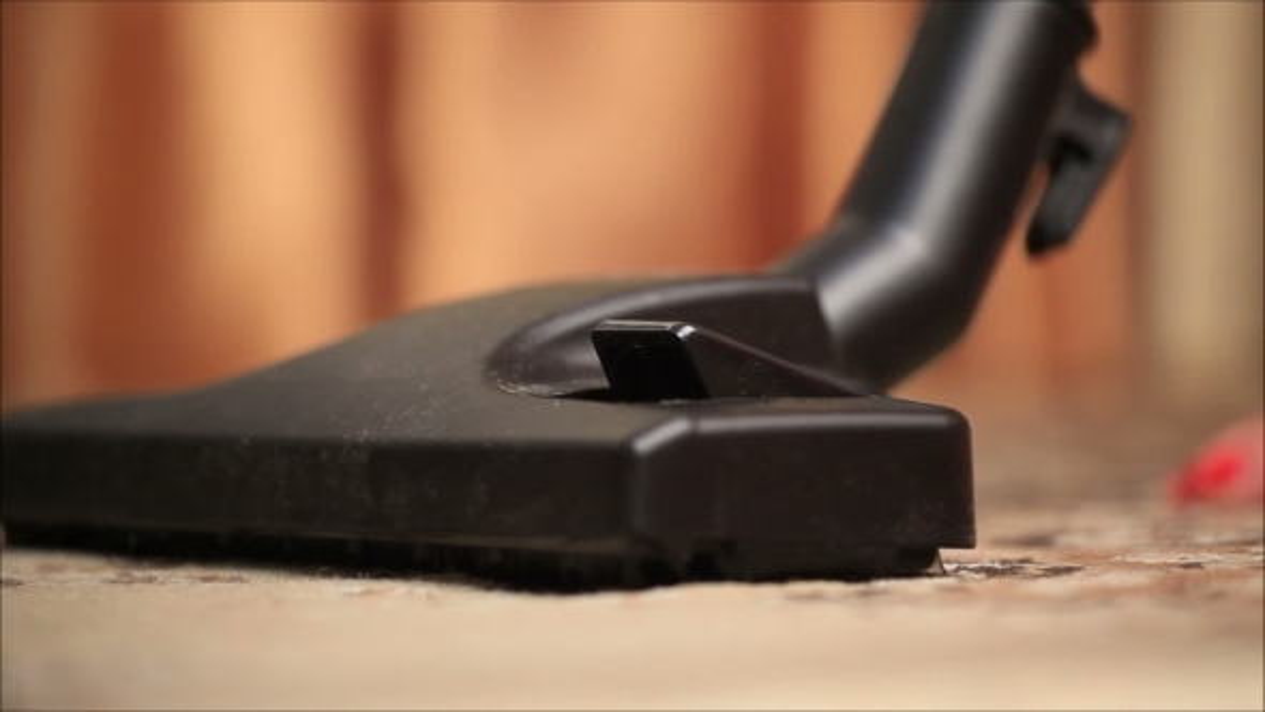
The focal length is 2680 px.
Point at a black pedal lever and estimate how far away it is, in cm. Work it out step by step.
Pixel: (700, 365)
Edges: (597, 350), (867, 391)
Span in pixels = √((867 - 597)² + (391 - 350)²) = 273 px
True span ≈ 4.8 cm
Depth = focal length · true span / span in pixels = 2680 · 4.8 / 273 = 47.1 cm
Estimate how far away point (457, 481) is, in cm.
47.0
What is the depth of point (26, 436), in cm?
60.1
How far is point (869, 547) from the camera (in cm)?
46.0
